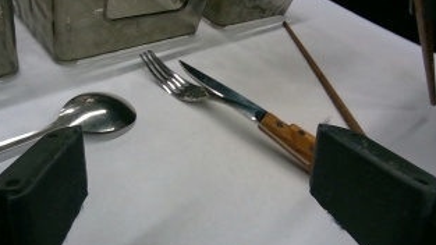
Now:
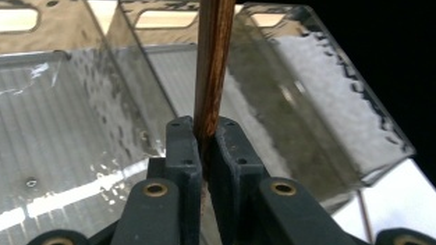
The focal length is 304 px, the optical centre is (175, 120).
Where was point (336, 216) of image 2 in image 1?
[256, 38]
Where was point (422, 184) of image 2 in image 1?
[367, 24]
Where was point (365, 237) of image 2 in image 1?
[299, 53]
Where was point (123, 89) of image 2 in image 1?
out of view
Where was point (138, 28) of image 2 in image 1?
out of view
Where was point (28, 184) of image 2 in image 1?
out of view
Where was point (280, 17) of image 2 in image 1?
out of view
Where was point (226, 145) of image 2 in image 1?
on the gripper
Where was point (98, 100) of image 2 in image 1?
out of view
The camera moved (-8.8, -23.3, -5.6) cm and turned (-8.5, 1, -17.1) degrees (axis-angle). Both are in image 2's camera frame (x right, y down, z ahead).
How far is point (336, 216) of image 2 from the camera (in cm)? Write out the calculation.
In image 1: (256, 38)
Lens distortion: small
With the camera's turn undone = (256, 38) rotated by (8.5, -1, 17.1) degrees = (282, 17)
Parallax in y = 17 - 216 = -199 px
Pixels from centre = 17 - 120 = -103 px
Depth = (focal length * move down - pixels from centre * move ahead) / parallax = (304 * (-23.3) - (-103) * (-5.6)) / (-199) = (-7083.2 - 576.8) / (-199) = -7660 / (-199) = 38.5 cm
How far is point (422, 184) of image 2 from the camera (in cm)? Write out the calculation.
In image 1: (367, 24)
Lens distortion: small
With the camera's turn undone = (367, 24) rotated by (8.5, -1, 17.1) degrees = (395, 38)
Parallax in y = 38 - 184 = -146 px
Pixels from centre = 38 - 120 = -82 px
Depth = (focal length * move down - pixels from centre * move ahead) / parallax = (304 * (-23.3) - (-82) * (-5.6)) / (-146) = (-7083.2 - 459.2) / (-146) = -7542.4 / (-146) = 51.7 cm
